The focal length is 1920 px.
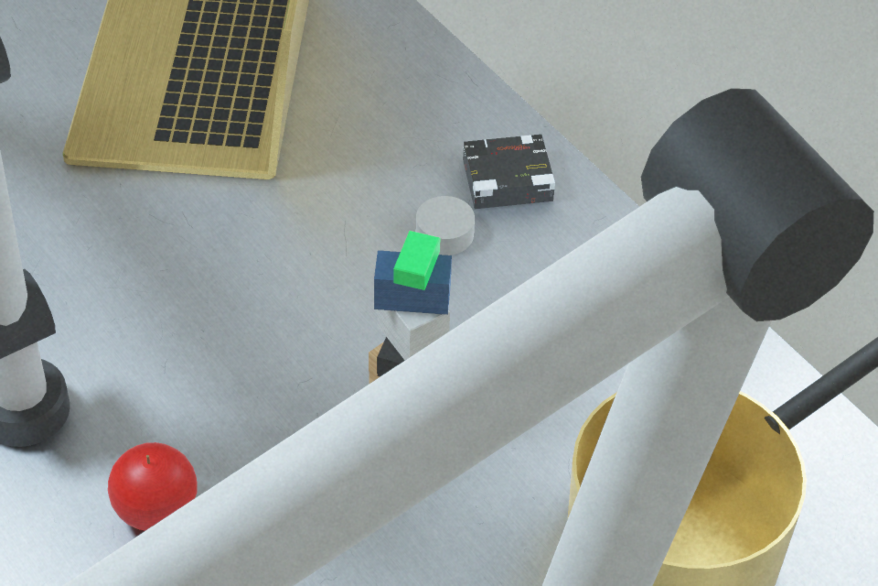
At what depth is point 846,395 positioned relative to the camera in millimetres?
2864

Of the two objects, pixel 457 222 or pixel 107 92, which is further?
pixel 107 92

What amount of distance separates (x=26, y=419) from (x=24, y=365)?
62 mm

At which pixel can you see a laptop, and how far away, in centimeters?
[188, 87], 208.2 centimeters

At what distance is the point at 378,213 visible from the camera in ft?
6.513

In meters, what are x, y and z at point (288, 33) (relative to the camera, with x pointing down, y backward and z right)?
(-0.250, -1.853, -0.145)

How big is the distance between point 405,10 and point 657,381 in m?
1.089

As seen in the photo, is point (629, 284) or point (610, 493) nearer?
point (629, 284)

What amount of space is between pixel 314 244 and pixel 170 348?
0.192 metres

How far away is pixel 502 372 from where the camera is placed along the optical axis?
1.069 m

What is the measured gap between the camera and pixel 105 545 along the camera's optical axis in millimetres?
1716

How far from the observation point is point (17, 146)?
6.680 ft

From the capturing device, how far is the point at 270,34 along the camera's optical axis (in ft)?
7.024

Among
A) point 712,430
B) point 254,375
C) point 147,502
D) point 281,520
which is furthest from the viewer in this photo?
point 254,375

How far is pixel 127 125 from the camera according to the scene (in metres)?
2.043

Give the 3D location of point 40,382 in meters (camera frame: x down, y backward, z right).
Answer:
(0.082, -1.763, -0.365)

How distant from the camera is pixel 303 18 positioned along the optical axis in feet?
6.896

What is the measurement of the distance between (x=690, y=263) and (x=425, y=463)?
7.34 inches
